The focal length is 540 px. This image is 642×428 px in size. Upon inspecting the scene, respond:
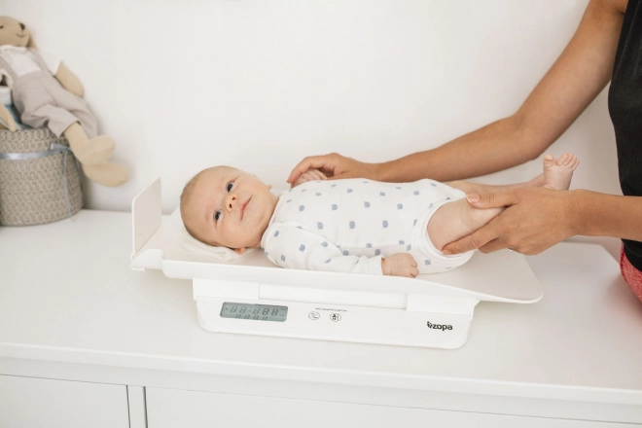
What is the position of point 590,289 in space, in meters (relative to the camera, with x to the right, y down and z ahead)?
(0.56, 0.16, 1.12)

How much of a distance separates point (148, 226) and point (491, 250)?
0.65 m

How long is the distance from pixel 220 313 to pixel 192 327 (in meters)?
0.06

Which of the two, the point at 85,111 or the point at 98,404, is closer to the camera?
the point at 98,404

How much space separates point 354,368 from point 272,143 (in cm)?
70

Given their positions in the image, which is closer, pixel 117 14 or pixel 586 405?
pixel 586 405

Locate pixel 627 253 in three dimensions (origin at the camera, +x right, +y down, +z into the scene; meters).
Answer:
(0.59, 0.08, 1.04)

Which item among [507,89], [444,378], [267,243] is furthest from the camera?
[507,89]

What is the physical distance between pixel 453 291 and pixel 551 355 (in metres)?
0.19

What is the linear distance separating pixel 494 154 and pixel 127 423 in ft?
3.08

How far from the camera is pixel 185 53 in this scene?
4.29 feet

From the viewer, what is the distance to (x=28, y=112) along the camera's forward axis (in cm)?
125

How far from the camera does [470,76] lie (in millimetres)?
1271

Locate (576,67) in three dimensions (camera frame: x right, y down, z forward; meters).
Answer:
(0.54, -0.31, 1.15)

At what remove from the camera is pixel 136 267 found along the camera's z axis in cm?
101

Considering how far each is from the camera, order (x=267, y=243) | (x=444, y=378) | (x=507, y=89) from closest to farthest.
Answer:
(x=444, y=378) → (x=267, y=243) → (x=507, y=89)

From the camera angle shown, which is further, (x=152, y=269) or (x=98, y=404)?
(x=152, y=269)

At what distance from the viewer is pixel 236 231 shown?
40.6 inches

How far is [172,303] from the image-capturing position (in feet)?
3.32

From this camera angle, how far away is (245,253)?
1.09 m

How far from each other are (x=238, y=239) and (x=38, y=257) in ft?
1.55

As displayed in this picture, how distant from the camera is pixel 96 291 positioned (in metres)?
1.05

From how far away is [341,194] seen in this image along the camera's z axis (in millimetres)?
1052
